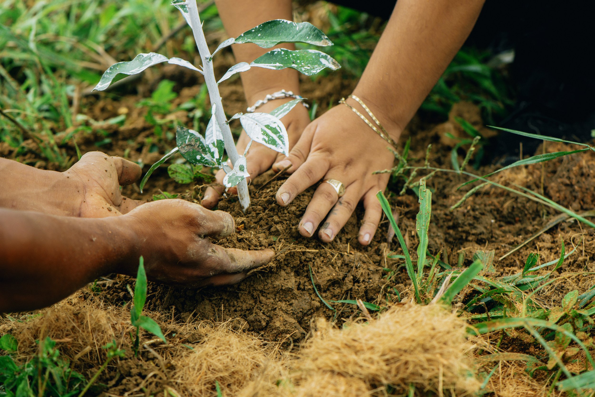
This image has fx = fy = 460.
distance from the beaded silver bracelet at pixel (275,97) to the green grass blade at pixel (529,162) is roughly 25.6 cm
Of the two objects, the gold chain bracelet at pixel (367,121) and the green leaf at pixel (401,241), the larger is the green leaf.
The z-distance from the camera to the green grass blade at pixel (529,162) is 39.3 cm.
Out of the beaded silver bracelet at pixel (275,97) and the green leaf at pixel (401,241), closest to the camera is the green leaf.
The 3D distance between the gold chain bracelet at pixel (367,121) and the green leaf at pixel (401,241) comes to 14.6 cm.
